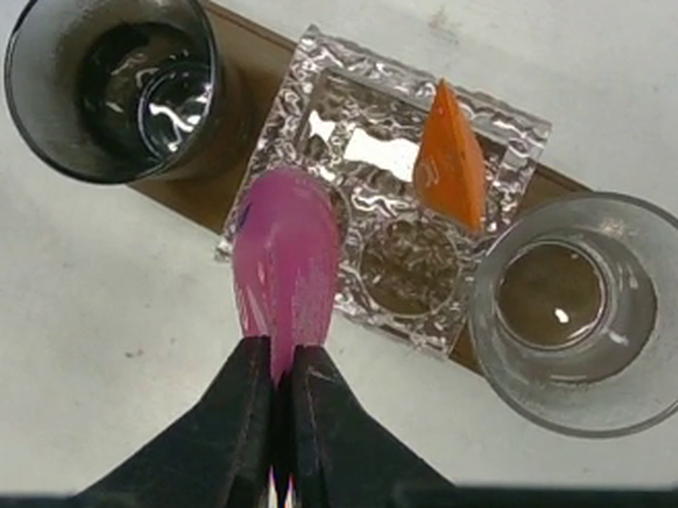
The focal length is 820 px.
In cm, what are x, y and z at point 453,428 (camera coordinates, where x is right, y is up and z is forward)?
(5.8, -8.9, 41.6)

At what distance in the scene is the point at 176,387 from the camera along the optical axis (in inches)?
16.96

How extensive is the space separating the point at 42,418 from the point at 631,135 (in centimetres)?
34.2

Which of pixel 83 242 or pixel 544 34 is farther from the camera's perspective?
pixel 83 242

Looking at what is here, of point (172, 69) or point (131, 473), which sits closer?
point (131, 473)

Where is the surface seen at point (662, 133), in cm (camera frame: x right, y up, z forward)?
(15.6, 5.9, 40.3)

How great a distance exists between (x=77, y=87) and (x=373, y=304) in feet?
0.501

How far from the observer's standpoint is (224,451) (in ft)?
0.300

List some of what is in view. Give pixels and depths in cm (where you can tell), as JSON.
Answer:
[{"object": "orange tube", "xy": [449, 157], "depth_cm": 25.0}, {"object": "clear glass", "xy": [594, 312]}]

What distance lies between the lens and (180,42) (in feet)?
1.140

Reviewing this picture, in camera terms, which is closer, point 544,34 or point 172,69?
point 172,69

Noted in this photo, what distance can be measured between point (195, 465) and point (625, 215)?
23.0 cm

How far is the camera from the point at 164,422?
43.2 centimetres

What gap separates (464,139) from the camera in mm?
245

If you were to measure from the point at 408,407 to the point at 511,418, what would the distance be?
5.2 centimetres

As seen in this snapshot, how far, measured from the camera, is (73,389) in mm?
437

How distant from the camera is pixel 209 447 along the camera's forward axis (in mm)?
93

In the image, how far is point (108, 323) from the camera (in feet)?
1.424
